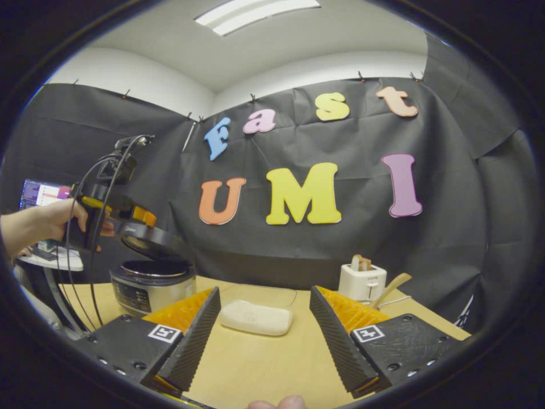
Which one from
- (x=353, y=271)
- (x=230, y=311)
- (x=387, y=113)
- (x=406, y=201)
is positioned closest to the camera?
(x=230, y=311)

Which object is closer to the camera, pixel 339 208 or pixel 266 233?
pixel 339 208

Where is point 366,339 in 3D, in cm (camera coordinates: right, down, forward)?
(4.6, 6.9, 5.7)

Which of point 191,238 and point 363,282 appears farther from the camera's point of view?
point 191,238

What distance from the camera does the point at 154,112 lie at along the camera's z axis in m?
1.149

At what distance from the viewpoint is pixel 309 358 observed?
24.6 cm

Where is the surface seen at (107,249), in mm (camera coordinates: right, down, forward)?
(-1075, 299, 818)

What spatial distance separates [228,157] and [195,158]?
0.344m

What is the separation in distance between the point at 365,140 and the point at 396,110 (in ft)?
1.104

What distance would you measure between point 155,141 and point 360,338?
1584 mm

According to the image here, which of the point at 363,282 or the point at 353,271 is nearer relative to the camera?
the point at 363,282

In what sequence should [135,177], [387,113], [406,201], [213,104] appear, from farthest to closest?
[213,104] > [135,177] > [387,113] > [406,201]

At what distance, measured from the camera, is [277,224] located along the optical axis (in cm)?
88.2

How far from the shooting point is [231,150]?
1.165 meters

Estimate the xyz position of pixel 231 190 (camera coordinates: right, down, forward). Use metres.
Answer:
(-0.234, -0.095, 1.059)

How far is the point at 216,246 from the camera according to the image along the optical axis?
0.990 metres

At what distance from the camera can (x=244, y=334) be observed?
358 mm

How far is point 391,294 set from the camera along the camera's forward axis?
0.581 m

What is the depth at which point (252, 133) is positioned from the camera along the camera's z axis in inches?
44.79

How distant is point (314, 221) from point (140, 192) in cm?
113.0

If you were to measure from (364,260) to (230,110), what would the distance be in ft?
4.959

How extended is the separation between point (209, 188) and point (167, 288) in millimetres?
875

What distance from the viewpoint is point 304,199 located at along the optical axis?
0.854m
